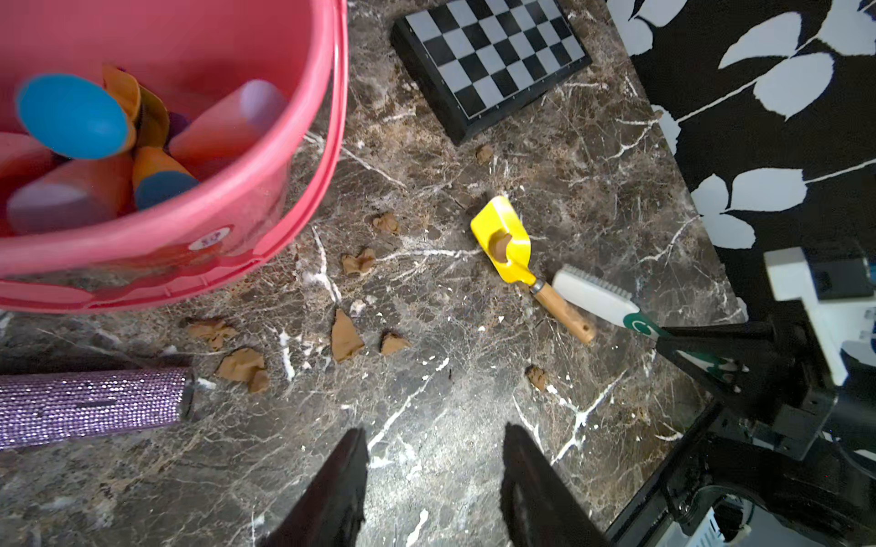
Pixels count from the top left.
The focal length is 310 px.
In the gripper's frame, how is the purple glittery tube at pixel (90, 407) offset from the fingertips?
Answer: 20.7 cm to the left, 6.9 cm down, 6.7 cm forward
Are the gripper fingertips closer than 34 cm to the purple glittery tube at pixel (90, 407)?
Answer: yes
